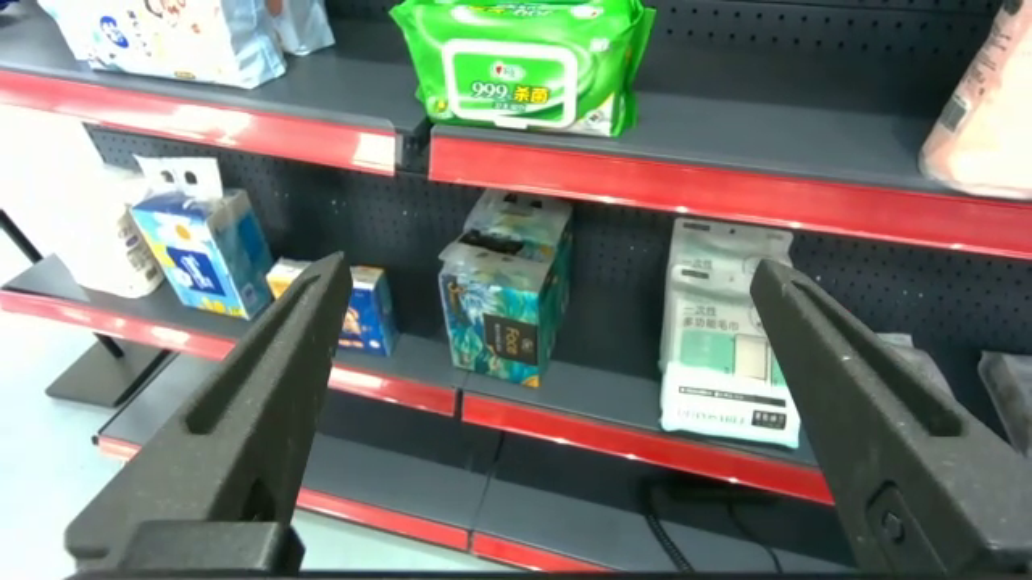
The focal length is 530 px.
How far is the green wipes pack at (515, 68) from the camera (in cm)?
45.4
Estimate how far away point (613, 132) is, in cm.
47.3
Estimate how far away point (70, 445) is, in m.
1.226
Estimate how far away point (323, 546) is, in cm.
100.8
